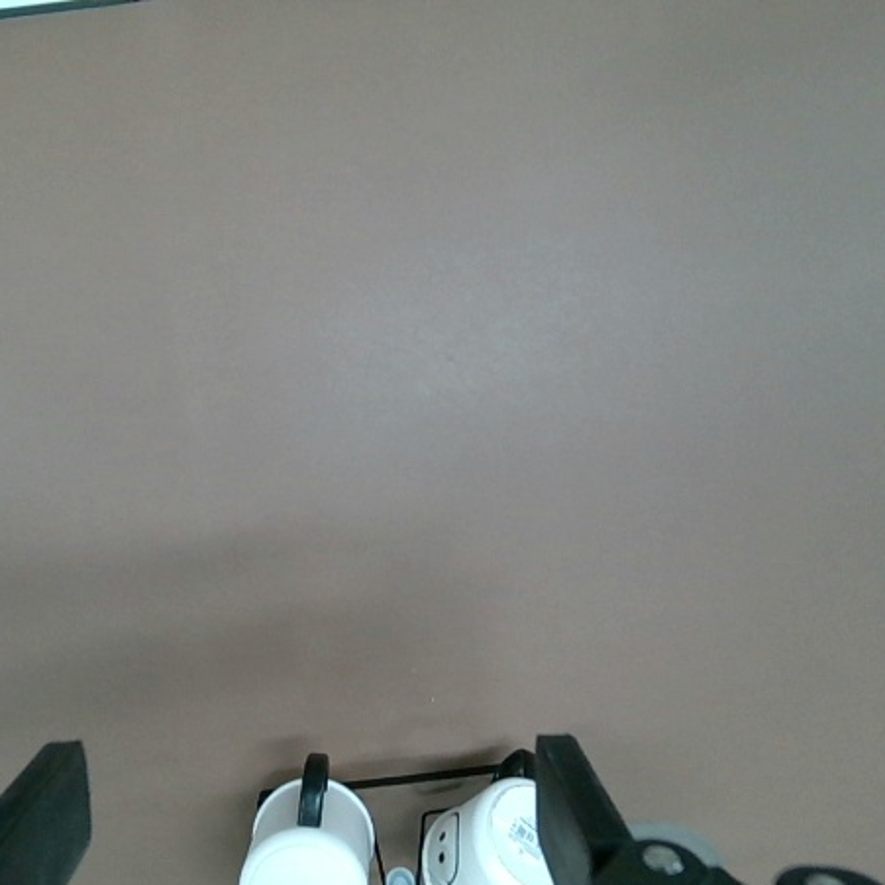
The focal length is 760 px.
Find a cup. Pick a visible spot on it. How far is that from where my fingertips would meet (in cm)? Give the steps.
Where the fingertips would meet: pixel (314, 750), depth ≈ 16.4 cm
Cup: pixel (305, 874), depth ≈ 53.1 cm
Forward = object depth − fingertip depth = 53.1 − 16.4 = 36.7 cm
Right of the fingertips ≈ -3.1 cm
Down from the fingertips ≈ 22.2 cm
Distance = √(forward² + right² + down²) = √(36.7² + (-3.1)² + 22.2²) = 43.0 cm
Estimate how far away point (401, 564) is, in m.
0.634
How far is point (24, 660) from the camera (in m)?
0.642
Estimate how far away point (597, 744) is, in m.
0.649
